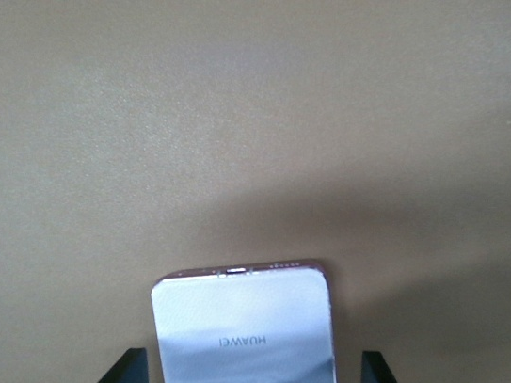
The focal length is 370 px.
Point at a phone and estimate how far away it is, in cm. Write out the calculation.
Location: (245, 329)
Edge pixels: (163, 368), (333, 354)
Apparent size = √((333 - 163)² + (368 - 354)²) = 171 px
Physical size ≈ 7.1 cm
Distance = focal length × physical size / apparent size = 370 × 7.1 / 171 = 15.4 cm
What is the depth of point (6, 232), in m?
0.163
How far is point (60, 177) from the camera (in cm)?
16.0
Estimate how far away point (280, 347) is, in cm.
15.0
